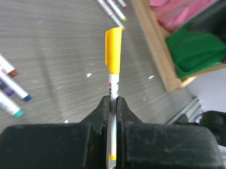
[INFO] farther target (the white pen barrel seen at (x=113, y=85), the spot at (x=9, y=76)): The spot at (x=9, y=76).
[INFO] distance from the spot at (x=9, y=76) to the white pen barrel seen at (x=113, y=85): 16.2 cm.
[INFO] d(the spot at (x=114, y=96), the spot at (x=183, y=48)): 41.5 cm.
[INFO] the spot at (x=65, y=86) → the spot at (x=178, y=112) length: 43.3 cm.
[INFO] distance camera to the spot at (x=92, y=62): 31.5 cm.
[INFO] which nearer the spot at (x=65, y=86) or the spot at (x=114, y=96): The spot at (x=114, y=96).
